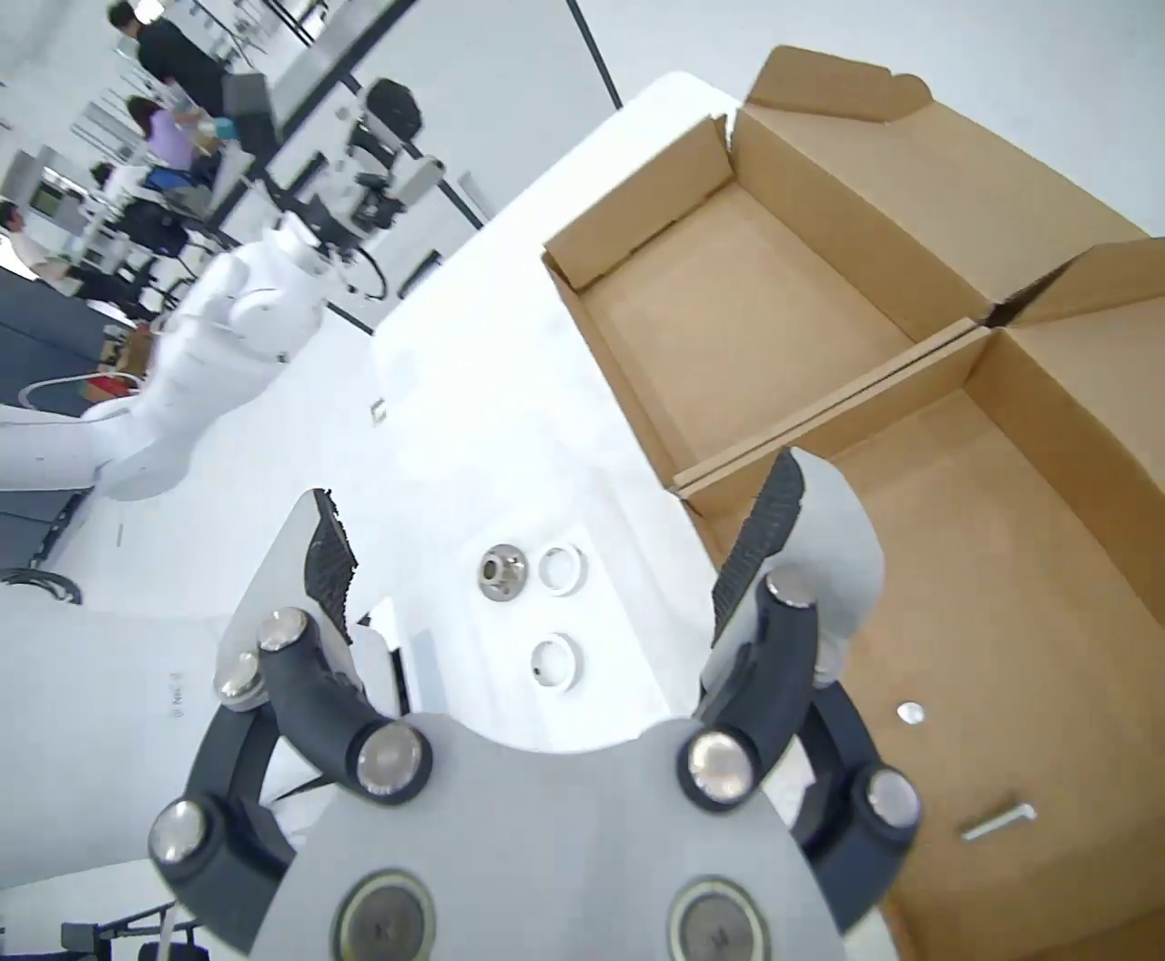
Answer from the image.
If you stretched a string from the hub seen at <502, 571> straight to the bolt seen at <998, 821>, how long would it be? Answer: About 0.373 m apart.
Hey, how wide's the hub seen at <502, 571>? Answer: My estimate is 0.048 m.
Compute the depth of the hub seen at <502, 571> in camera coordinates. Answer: Around 0.415 m.
